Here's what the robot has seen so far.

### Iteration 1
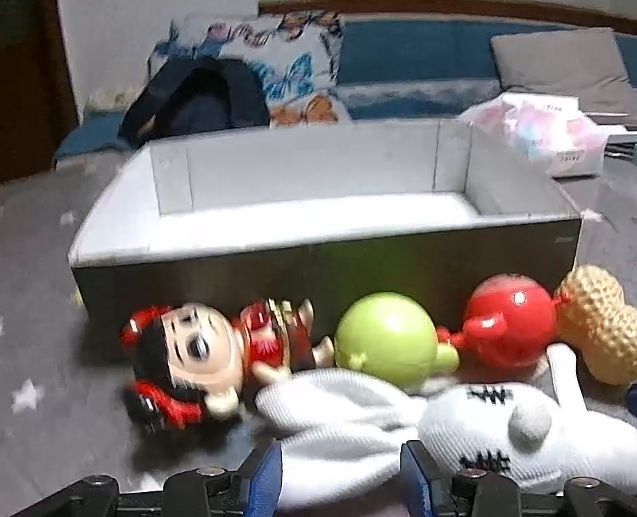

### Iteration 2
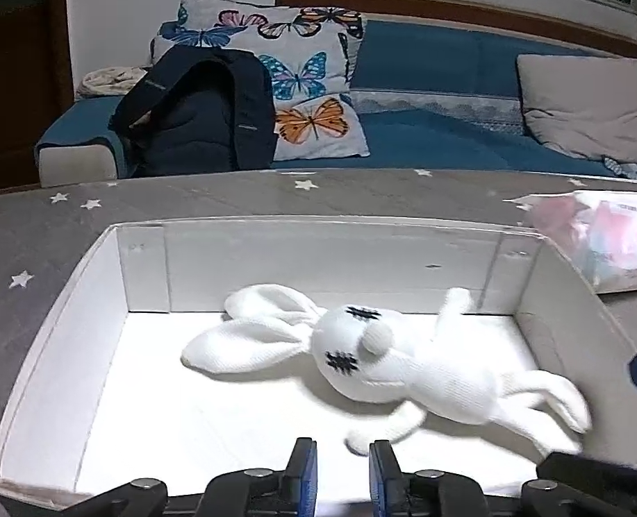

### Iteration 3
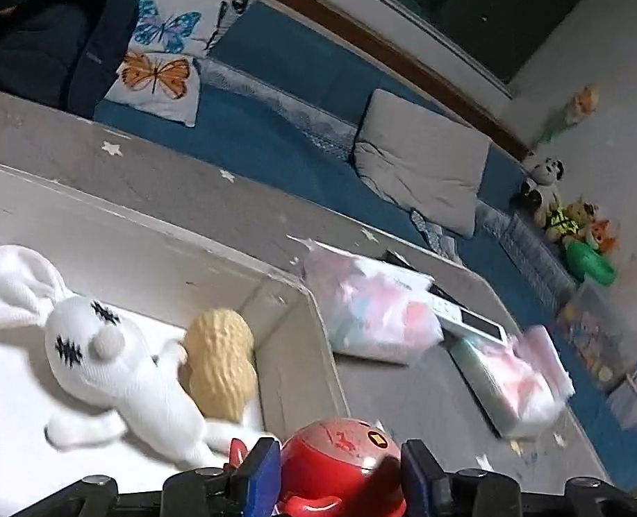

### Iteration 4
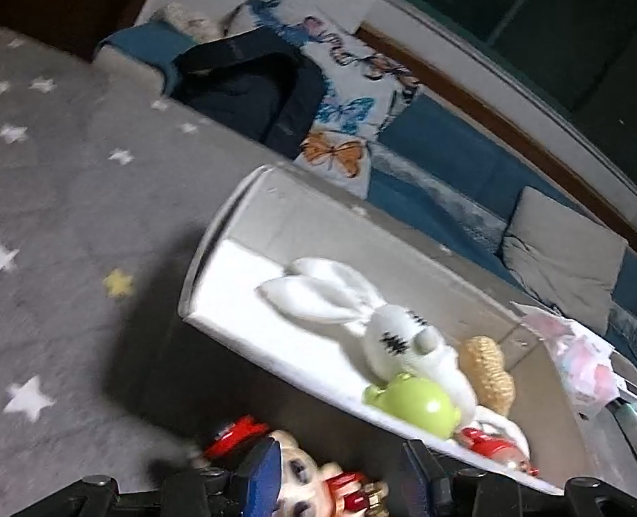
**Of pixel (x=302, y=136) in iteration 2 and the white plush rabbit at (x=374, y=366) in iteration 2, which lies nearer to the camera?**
The white plush rabbit at (x=374, y=366) in iteration 2

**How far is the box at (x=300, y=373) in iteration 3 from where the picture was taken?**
319 millimeters

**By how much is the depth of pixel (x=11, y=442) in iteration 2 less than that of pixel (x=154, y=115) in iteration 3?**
1205 millimeters

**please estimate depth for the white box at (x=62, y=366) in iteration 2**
222 millimeters

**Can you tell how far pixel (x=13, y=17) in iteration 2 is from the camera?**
1757 millimeters

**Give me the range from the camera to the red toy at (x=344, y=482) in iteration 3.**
144 millimeters

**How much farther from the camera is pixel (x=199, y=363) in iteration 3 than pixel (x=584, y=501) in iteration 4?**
215 millimeters

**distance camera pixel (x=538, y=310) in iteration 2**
317 millimeters

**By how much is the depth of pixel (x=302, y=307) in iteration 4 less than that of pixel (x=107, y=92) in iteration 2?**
995 millimeters

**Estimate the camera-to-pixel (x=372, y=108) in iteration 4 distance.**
1670 millimeters

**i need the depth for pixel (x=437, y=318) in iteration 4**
414 millimeters

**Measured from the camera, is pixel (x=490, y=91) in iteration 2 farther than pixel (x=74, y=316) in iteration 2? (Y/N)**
Y

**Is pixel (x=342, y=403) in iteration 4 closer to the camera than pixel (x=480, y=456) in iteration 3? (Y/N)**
Y

